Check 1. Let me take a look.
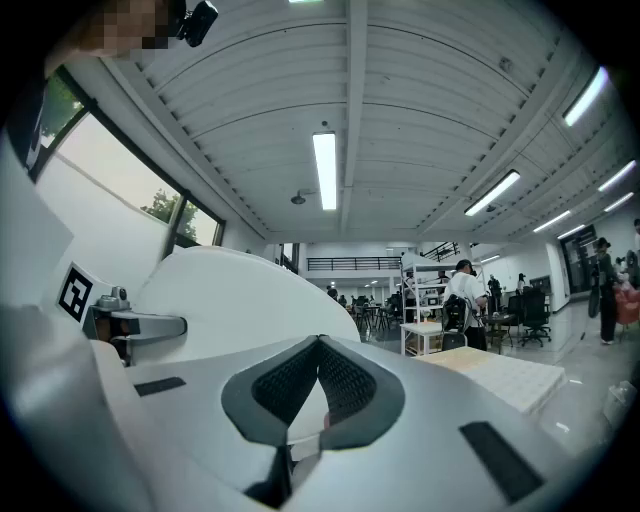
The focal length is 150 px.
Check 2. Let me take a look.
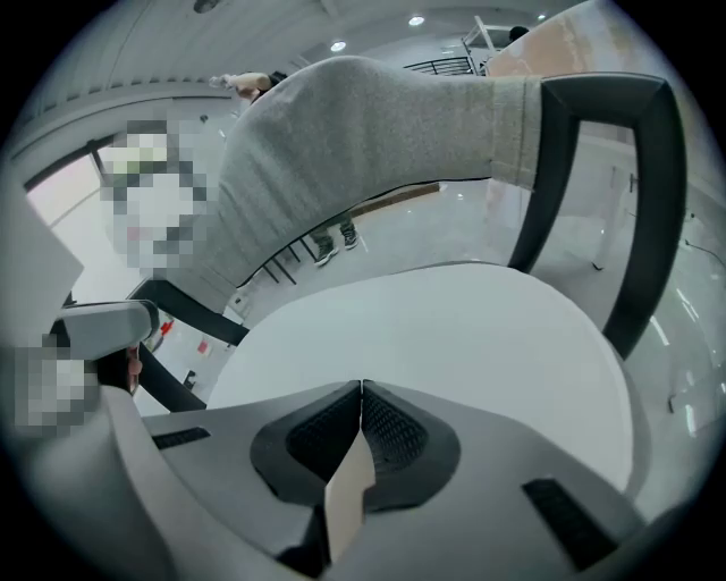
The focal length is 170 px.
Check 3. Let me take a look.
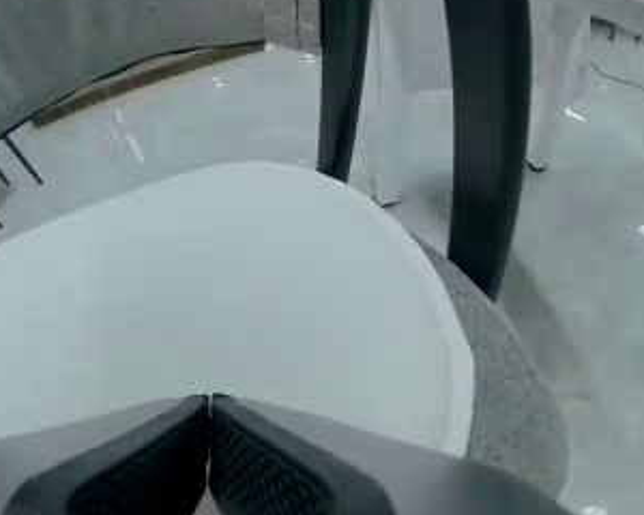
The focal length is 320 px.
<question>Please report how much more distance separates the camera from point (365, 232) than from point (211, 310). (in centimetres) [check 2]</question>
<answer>143 centimeters</answer>
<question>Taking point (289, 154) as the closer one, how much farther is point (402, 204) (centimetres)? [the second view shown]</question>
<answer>158 centimeters</answer>
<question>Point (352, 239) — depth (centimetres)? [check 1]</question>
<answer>335 centimeters</answer>
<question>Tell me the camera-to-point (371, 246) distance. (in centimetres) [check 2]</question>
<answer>138 centimeters</answer>
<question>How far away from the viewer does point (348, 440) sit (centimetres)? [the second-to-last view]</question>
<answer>9 centimeters</answer>
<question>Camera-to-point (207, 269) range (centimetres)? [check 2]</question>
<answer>20 centimeters</answer>
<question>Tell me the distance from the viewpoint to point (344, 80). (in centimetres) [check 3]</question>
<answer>21 centimeters</answer>
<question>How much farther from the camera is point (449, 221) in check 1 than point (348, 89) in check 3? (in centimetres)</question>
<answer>250 centimeters</answer>
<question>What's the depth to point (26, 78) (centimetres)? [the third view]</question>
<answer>20 centimeters</answer>
